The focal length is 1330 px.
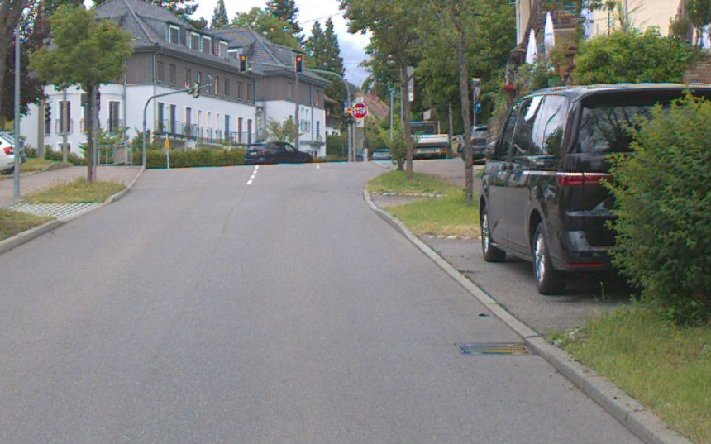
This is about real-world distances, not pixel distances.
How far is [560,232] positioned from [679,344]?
3466 millimetres

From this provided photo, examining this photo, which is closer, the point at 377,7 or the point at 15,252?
the point at 15,252

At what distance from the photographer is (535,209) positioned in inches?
513

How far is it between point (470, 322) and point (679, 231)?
2.60 metres

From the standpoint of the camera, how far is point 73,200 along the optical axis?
29884 mm

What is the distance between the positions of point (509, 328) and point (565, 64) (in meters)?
20.5

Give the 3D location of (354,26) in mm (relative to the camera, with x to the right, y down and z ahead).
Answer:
(-30, -4944, 35211)

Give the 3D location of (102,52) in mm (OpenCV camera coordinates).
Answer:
(-6387, -4060, 33256)

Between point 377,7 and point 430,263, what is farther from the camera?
point 377,7

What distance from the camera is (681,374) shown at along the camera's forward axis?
773 cm

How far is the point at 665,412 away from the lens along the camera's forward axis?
706cm

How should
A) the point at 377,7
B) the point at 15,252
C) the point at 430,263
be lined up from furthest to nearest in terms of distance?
1. the point at 377,7
2. the point at 15,252
3. the point at 430,263

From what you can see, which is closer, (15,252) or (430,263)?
(430,263)

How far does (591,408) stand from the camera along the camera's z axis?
7.59 m

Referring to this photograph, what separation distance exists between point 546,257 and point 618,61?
43.4 ft

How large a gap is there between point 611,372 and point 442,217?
40.5 feet

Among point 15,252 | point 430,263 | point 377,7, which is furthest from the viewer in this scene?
point 377,7

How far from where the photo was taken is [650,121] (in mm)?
9590

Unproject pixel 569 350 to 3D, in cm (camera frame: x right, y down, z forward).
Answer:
(144, 82, 915)

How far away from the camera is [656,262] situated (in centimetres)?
950

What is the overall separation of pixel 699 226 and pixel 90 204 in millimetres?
21963

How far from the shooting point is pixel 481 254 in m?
16.6

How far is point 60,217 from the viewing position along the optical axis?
2536cm
